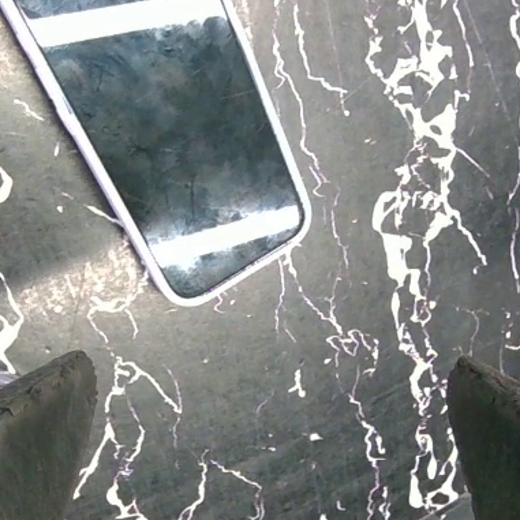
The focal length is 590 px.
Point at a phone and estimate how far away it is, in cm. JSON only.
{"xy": [126, 27], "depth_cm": 20.8}
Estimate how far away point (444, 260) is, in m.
0.326
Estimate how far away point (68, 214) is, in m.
0.225
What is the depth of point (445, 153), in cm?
30.7
